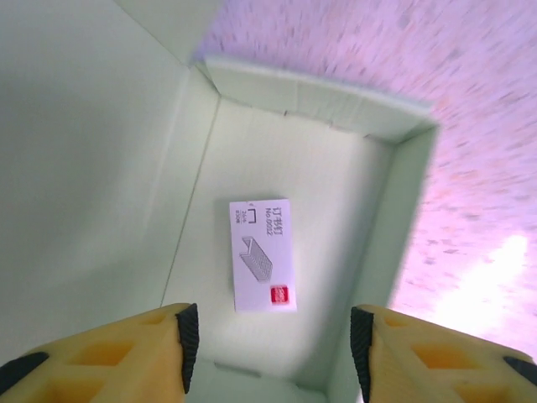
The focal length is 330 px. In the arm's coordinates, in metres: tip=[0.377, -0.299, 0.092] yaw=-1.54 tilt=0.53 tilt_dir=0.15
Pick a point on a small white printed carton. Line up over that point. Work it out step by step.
Small white printed carton: at (262, 266)
Spot straight below the gripper: (283, 279)
Gap right in the picture ~ -0.010 m
Gap up in the picture ~ 0.006 m
Picture right, in the arm's axes = (cos(yaw), sin(yaw)) = (cos(-1.54), sin(-1.54)) = (0.031, -1.000)
Picture up, in the arm's axes = (-sin(yaw), cos(yaw)) = (1.000, 0.031)
Move = gap right * picture right + gap up * picture up = -0.010 * (0.031, -1.000) + 0.006 * (1.000, 0.031) = (0.006, 0.010) m
Target = tip + move = (0.377, -0.299) + (0.006, 0.010) = (0.383, -0.289) m
Length of the move = sqrt(0.006**2 + 0.010**2) = 0.012 m
Already lined up (within 0.02 m)? 0.012 < 0.02, so yes
